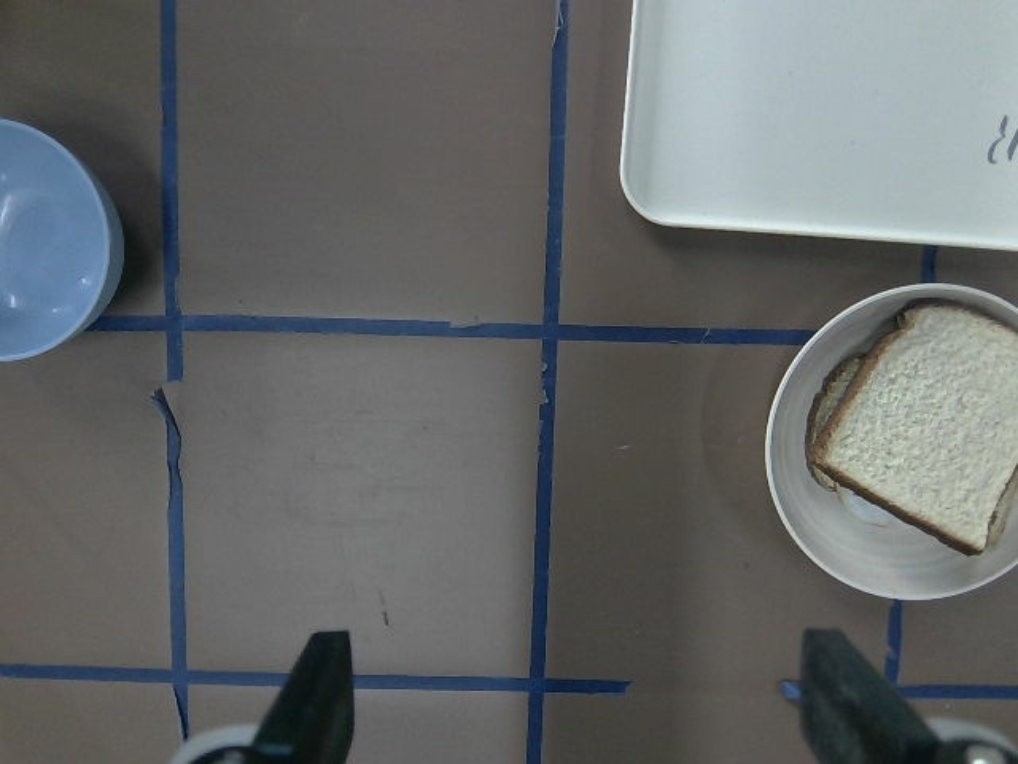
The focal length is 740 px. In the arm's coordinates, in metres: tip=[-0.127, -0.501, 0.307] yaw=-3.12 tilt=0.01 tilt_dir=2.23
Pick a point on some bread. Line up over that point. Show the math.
Bread: pixel (920, 433)
Spot straight below the gripper: (528, 414)
Error right in the image: about 0.237 m
Error up in the image: about -0.008 m
Image right, in the arm's axes = (cos(yaw), sin(yaw)) = (cos(-3.12), sin(-3.12)) = (-1.000, -0.022)
Image up, in the arm's axes = (-sin(yaw), cos(yaw)) = (0.022, -1.000)
Move = error right * image right + error up * image up = 0.237 * (-1.000, -0.022) + (-0.008) * (0.022, -1.000) = (-0.237, 0.003) m
Target = tip + move = (-0.127, -0.501) + (-0.237, 0.003) = (-0.364, -0.498) m
Distance to move = sqrt((-0.237)^2 + 0.003^2) = 0.237 m
Lined up to begin with (within 0.02 m)? 0.237 >= 0.02, so no
